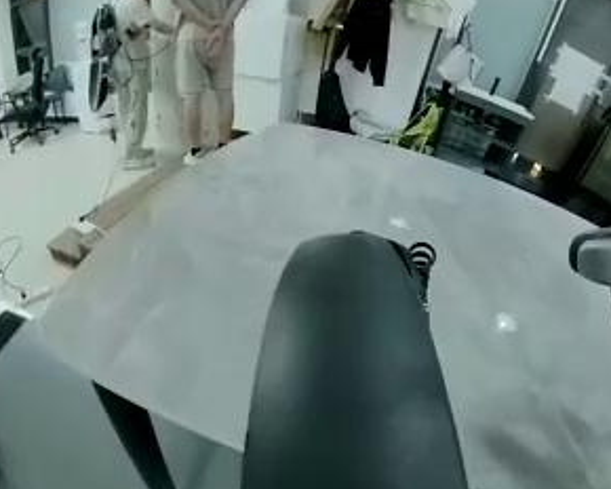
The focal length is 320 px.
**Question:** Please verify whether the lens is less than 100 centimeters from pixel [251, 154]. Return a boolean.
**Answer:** true

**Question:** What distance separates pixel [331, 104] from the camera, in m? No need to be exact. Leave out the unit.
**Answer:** 2.84

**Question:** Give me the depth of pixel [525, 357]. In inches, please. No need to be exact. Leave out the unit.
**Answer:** 9

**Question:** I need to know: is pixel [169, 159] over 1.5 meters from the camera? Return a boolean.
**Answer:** true

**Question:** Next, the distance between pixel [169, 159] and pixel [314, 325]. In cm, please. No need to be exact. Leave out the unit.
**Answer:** 328

